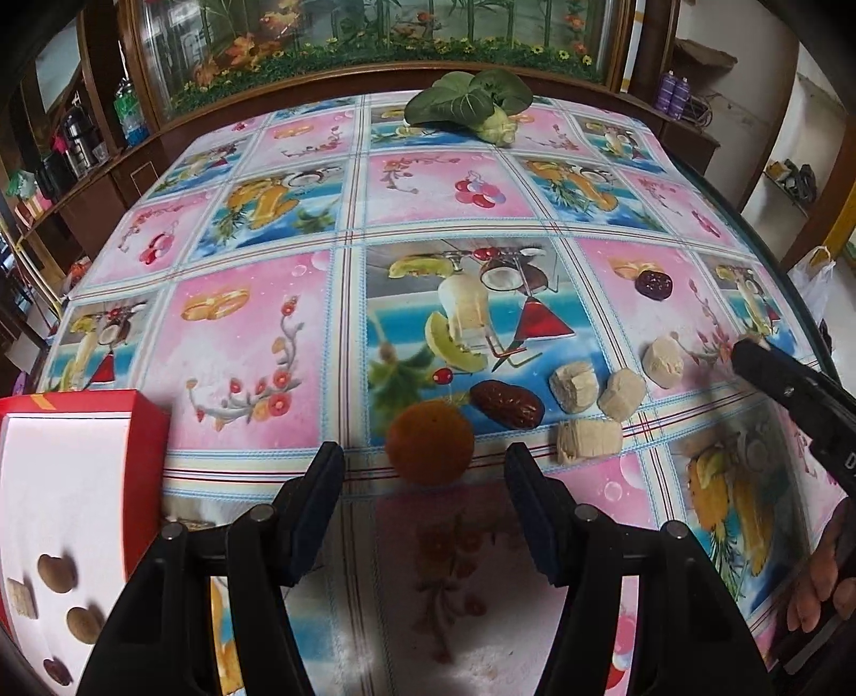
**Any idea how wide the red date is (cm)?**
1.7

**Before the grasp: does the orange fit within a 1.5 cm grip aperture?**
No.

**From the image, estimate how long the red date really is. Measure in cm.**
3.3

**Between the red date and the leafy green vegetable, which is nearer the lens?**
red date

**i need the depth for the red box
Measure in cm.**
11.1

